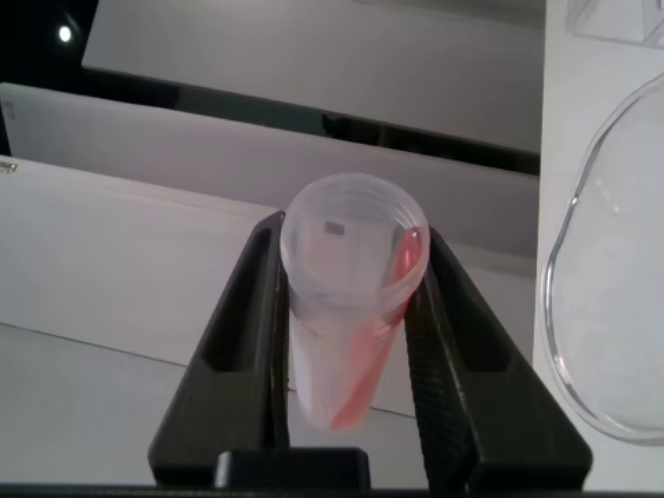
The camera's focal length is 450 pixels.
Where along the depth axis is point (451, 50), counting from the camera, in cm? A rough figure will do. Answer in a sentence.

The z-distance from the camera to point (451, 50) is 148 centimeters.

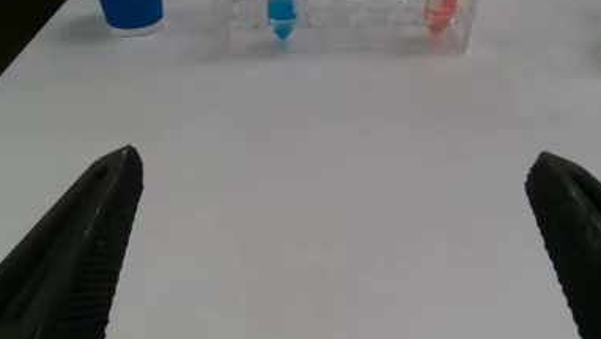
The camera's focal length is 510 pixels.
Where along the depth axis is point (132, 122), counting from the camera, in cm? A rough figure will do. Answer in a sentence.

The z-distance from the camera to point (132, 122) is 40 centimeters.

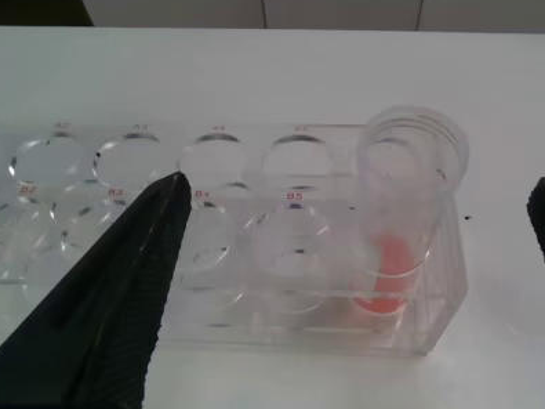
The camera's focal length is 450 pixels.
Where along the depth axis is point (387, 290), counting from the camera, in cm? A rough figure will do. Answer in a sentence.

The z-distance from the camera to point (387, 290) is 17 centimeters.

